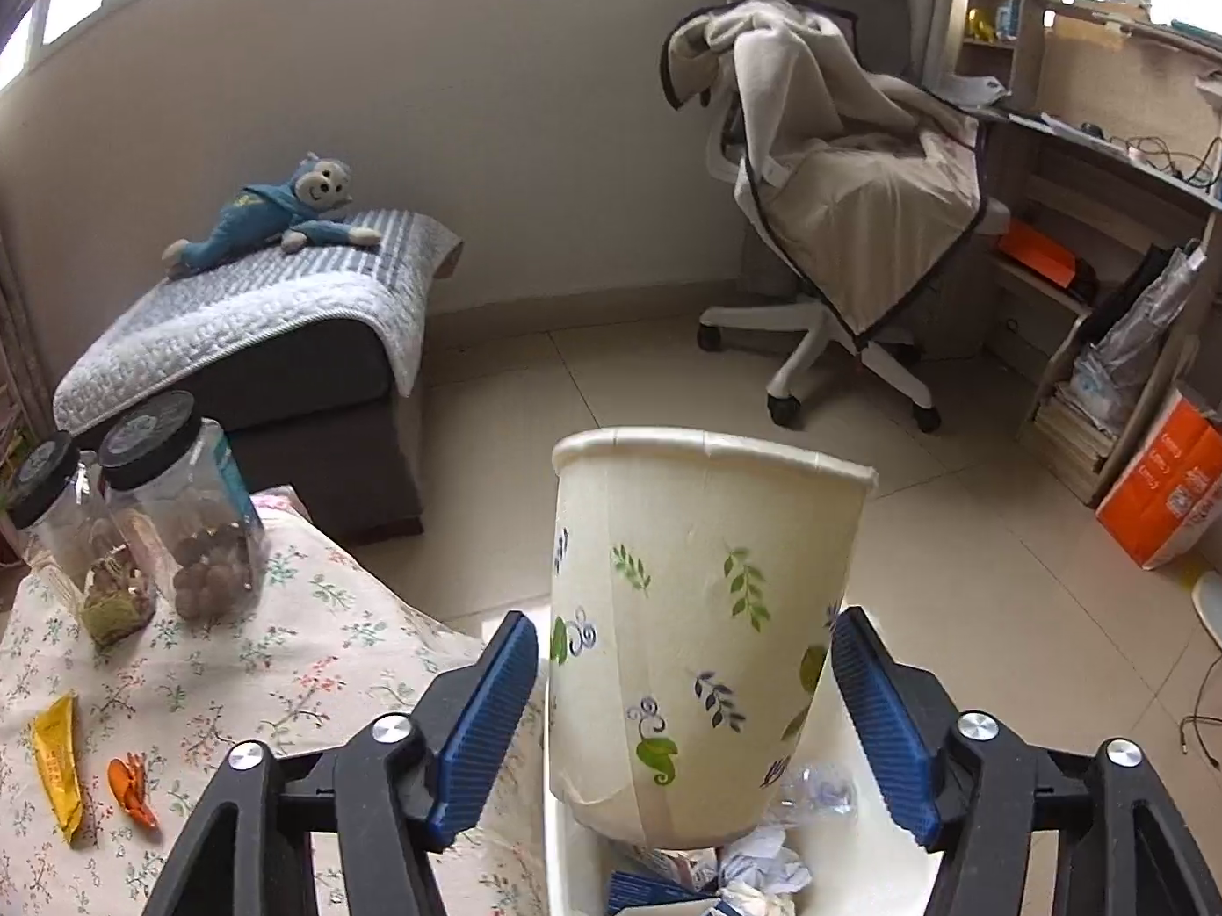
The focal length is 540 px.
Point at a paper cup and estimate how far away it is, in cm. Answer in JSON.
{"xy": [703, 552], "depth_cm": 8.5}
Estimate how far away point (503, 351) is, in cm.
114.8
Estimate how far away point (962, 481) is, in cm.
94.4
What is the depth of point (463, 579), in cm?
68.2
